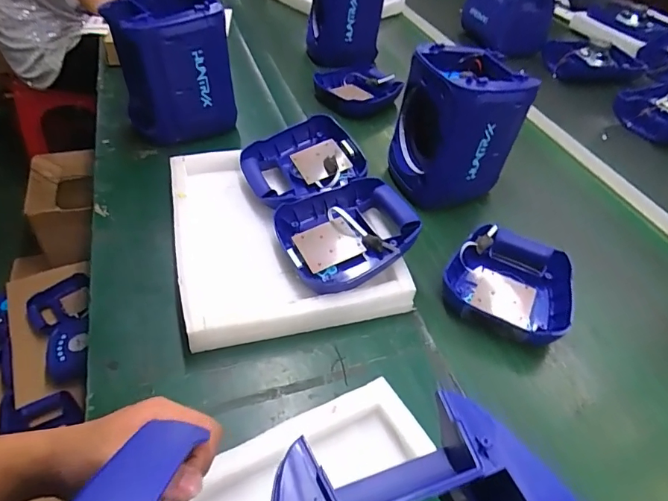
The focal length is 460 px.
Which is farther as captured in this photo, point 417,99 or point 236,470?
point 417,99

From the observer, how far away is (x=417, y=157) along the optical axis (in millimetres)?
818

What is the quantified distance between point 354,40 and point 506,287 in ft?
2.602

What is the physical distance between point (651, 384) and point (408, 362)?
1.363 ft

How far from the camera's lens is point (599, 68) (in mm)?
1264

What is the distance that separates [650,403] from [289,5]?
1.431 metres

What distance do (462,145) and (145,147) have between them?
549 millimetres

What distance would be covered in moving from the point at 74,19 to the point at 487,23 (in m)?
1.247

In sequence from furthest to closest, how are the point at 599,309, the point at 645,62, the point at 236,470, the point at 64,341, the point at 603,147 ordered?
1. the point at 645,62
2. the point at 64,341
3. the point at 603,147
4. the point at 599,309
5. the point at 236,470

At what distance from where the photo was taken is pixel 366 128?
3.328ft

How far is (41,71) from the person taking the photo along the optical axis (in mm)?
1474

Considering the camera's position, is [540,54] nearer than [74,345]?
No

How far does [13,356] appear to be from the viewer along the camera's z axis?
130.2 centimetres

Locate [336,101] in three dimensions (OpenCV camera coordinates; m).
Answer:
(0.006, -0.328, 1.005)

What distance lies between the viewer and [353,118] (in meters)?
1.014

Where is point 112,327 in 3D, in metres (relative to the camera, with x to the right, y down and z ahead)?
(-0.275, 0.096, 0.566)

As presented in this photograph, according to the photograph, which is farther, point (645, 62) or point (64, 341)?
point (645, 62)

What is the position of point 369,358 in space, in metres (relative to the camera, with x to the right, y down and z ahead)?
(0.043, 0.132, 0.554)

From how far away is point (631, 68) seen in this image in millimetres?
1262

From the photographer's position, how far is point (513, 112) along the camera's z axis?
68.2 centimetres

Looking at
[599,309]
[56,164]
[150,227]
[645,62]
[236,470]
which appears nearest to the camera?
[236,470]

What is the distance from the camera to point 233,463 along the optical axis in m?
0.417

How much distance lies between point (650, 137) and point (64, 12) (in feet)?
5.382
